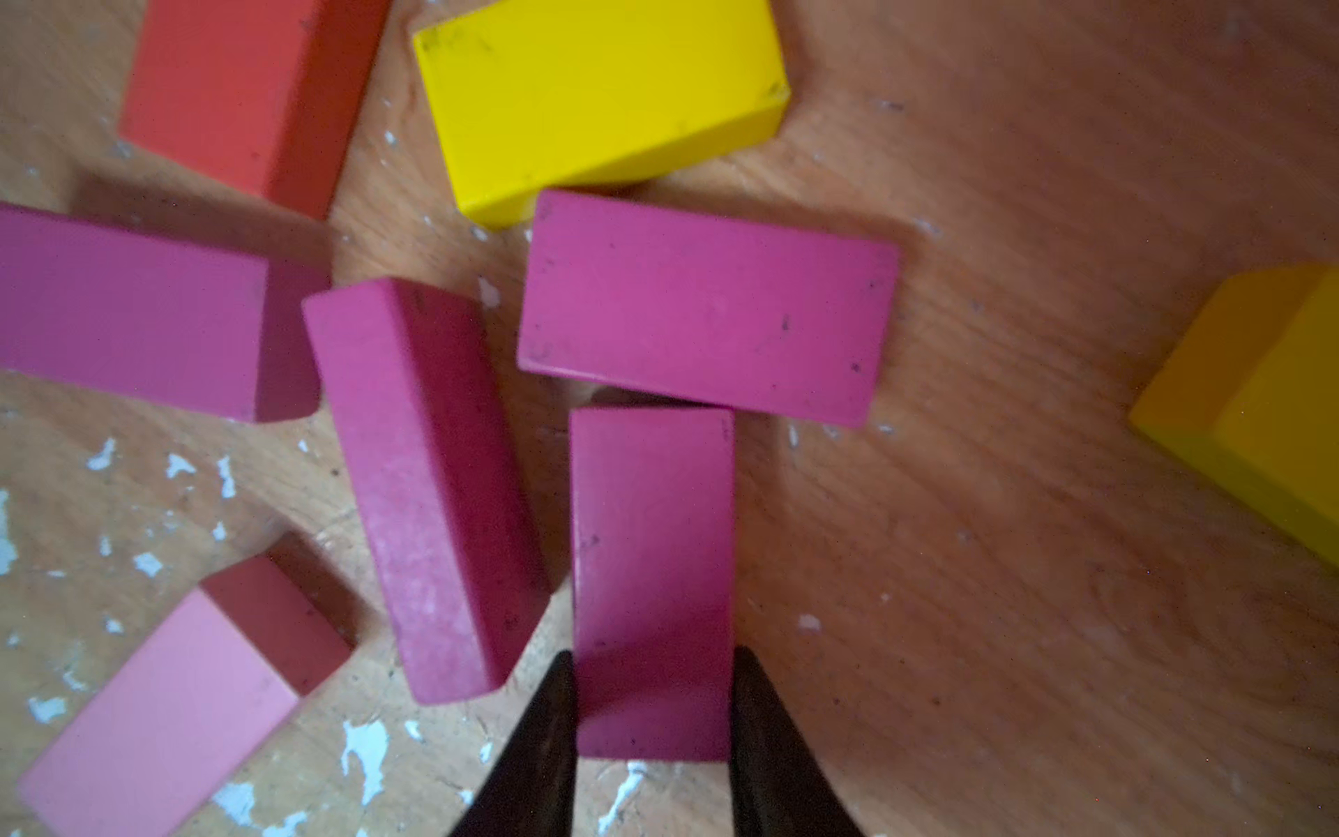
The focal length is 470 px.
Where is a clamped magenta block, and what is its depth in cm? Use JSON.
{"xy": [651, 552], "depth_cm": 8.2}
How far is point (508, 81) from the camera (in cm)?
8.1
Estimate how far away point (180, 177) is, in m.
0.101
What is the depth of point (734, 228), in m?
0.080
